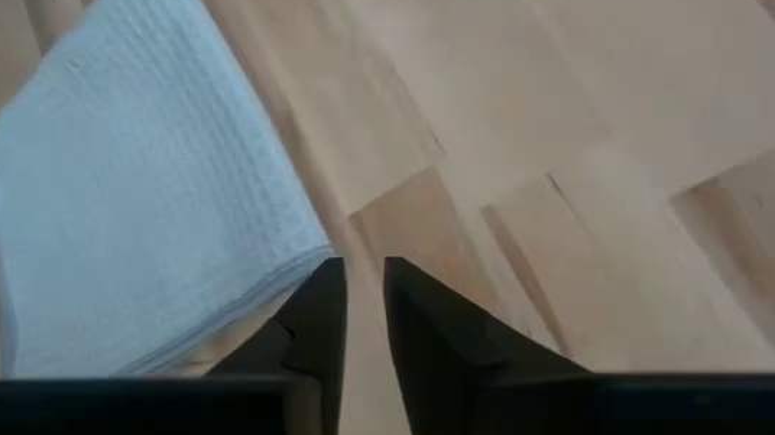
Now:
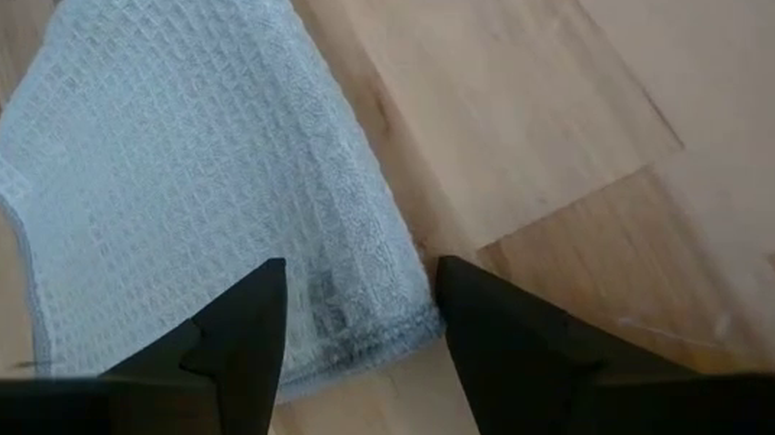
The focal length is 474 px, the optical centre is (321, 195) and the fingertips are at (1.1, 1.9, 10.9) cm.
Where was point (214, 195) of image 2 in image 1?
[177, 188]
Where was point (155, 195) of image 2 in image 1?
[127, 191]
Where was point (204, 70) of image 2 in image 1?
[174, 102]
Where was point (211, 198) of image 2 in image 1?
[175, 190]
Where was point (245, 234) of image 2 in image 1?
[202, 213]
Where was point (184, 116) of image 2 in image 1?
[156, 133]
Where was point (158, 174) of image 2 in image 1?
[131, 174]
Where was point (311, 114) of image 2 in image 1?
[251, 134]
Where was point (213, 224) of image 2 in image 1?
[176, 208]
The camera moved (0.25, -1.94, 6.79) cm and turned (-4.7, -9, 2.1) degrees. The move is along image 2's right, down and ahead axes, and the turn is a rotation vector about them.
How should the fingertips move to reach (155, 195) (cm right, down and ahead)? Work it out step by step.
Same point in image 1: (127, 191)
Lens distortion: small
Corrected for the turn = (127, 191) rotated by (4.7, 9, -2.1) degrees = (208, 159)
Parallax in x = 208 - 155 = 53 px
Pixels from centre = 208 - 321 = -113 px
Depth = (focal length * move right - pixels from centre * move ahead) / parallax = (474 * 0.25 - (-113) * 6.79) / 53 = (118.5 - (-767.27)) / 53 = 885.77 / 53 = 16.7 cm
Right of the camera = (x - centre x) * depth / focal length = (155 - 321) * 16.7 / 474 = -5.8 cm
Down from the camera = (y - centre y) * depth / focal length = (195 - 195) * 16.7 / 474 = 0.0 cm
Offset = (right, down, depth) - fingertips = (-5.8, 0.0, 16.7) - (1.1, 1.9, 10.9) = (-6.9, -1.9, 5.8) cm
Is that point where the fingertips would close? no
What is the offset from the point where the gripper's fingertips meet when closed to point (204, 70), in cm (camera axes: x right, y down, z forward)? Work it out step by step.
Same point in image 1: (174, 102)
Lens distortion: small
Corrected for the turn = (174, 102) rotated by (4.7, 9, -2.1) degrees = (247, 69)
Parallax in x = 247 - 204 = 43 px
Pixels from centre = 247 - 321 = -74 px
Depth = (focal length * move right - pixels from centre * move ahead) / parallax = (474 * 0.25 - (-74) * 6.79) / 43 = (118.5 - (-502.46)) / 43 = 620.96 / 43 = 14.4 cm
Right of the camera = (x - centre x) * depth / focal length = (204 - 321) * 14.4 / 474 = -3.6 cm
Down from the camera = (y - centre y) * depth / focal length = (70 - 195) * 14.4 / 474 = -3.8 cm
Offset = (right, down, depth) - fingertips = (-3.6, -3.8, 14.4) - (1.1, 1.9, 10.9) = (-4.7, -5.7, 3.5) cm
Is that point where the fingertips would close? no
